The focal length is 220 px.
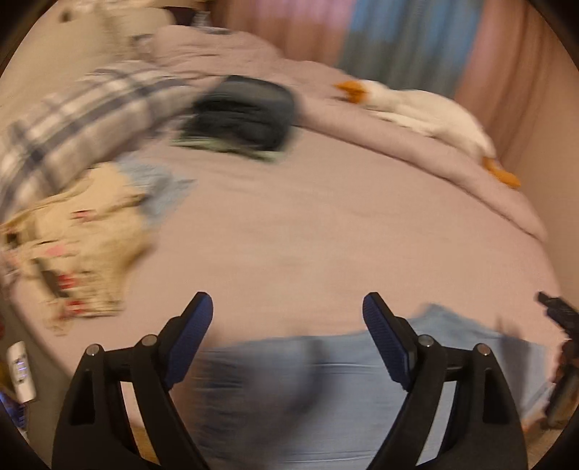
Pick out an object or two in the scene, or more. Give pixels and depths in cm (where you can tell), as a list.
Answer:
- mauve bed sheet (325, 224): 31.2 cm
- white plush goose (419, 105): 61.9 cm
- cream printed garment (72, 246)
- plaid cloth (83, 119)

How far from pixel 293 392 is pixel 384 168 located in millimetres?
495

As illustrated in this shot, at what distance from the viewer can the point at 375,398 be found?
163 millimetres

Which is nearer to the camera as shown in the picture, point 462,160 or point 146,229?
point 146,229

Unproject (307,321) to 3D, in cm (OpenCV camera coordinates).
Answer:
(1.6, 8.5, 21.1)

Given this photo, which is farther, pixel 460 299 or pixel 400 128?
pixel 400 128

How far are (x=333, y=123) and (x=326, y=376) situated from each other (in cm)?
54.1

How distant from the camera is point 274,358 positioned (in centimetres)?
17.9

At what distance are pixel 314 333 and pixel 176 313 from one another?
0.14 metres

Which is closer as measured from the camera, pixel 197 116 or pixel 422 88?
pixel 197 116

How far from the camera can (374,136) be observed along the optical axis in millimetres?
513

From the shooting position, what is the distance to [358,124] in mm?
511

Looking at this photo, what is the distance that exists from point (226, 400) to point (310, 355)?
0.09 m

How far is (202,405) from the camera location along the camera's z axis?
136 mm

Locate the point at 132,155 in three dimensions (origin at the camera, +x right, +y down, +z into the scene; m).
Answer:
(-0.317, -0.161, 0.338)

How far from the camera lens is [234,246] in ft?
0.84

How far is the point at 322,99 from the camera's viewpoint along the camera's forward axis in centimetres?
54.0

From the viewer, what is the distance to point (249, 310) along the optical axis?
20.9 cm
